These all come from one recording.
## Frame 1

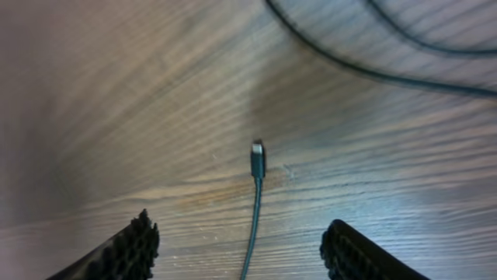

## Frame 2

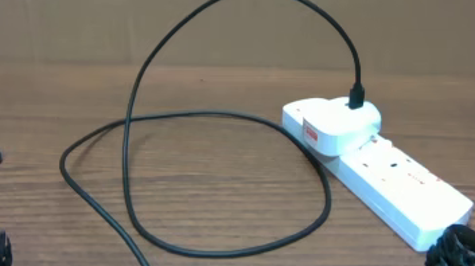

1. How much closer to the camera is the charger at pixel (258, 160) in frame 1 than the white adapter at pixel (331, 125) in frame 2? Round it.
0.19 metres
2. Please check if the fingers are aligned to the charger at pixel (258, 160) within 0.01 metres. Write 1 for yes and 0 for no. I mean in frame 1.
0
